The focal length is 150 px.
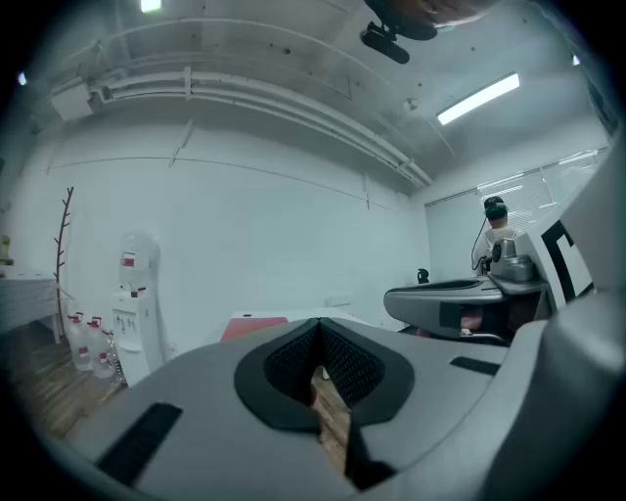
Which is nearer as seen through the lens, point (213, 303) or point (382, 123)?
point (213, 303)

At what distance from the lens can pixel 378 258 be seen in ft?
6.139

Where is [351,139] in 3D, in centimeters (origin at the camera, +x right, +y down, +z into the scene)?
(42.7, -125.3, 143.3)

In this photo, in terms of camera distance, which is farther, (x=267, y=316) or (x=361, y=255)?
(x=361, y=255)

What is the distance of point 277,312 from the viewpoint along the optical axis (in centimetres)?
111.2

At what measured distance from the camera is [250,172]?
1325 mm

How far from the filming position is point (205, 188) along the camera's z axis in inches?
44.43

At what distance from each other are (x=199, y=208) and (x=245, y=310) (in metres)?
0.993

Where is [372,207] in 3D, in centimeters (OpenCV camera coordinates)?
(81.1, -57.5, 194.9)

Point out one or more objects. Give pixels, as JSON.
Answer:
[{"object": "water dispenser", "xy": [136, 293]}]

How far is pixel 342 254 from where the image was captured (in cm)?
164.3

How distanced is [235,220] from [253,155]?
29.94 inches

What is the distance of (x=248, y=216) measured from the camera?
4.184 ft

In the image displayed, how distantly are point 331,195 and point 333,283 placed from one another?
1.015 meters

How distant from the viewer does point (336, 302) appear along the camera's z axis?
148.0 centimetres

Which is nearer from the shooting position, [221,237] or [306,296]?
[221,237]

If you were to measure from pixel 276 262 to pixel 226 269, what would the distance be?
0.442m

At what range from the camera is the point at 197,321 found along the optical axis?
0.974 meters
